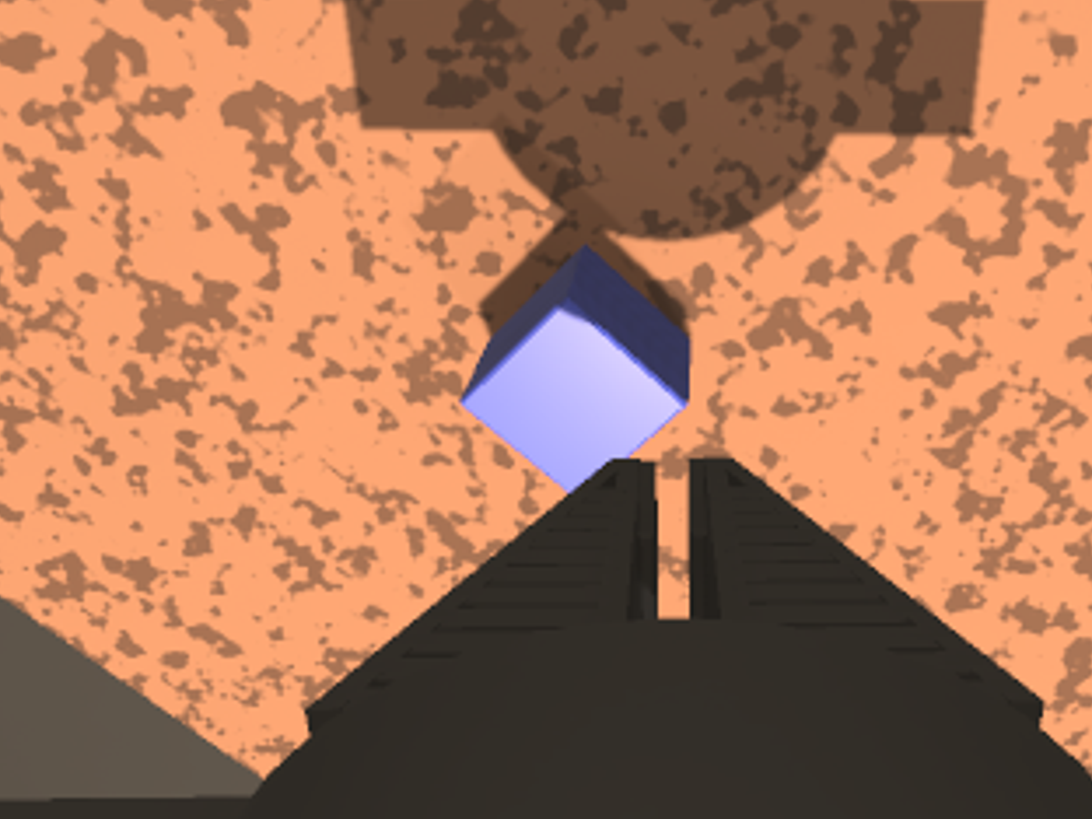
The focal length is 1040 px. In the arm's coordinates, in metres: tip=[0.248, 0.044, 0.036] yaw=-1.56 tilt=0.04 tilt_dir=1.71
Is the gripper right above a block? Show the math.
Block: pixel (582, 372)
Spot straight below the gripper: (688, 271)
Gap right in the picture ≈ -0.017 m
Gap up in the picture ≈ -0.008 m
Picture right, in the arm's axes = (cos(yaw), sin(yaw)) = (cos(-1.56), sin(-1.56)) = (0.011, -1.000)
Picture up, in the arm's axes = (-sin(yaw), cos(yaw)) = (1.000, 0.011)
Move = gap right * picture right + gap up * picture up = -0.017 * (0.011, -1.000) + (-0.008) * (1.000, 0.011) = (-0.008, 0.017) m
New position = tip + move = (0.248, 0.044) + (-0.008, 0.017) = (0.240, 0.061) m
Length of the move = sqrt((-0.008)^2 + 0.017^2) = 0.019 m
Lined up (within 0.02 m)? 0.019 < 0.02, so yes
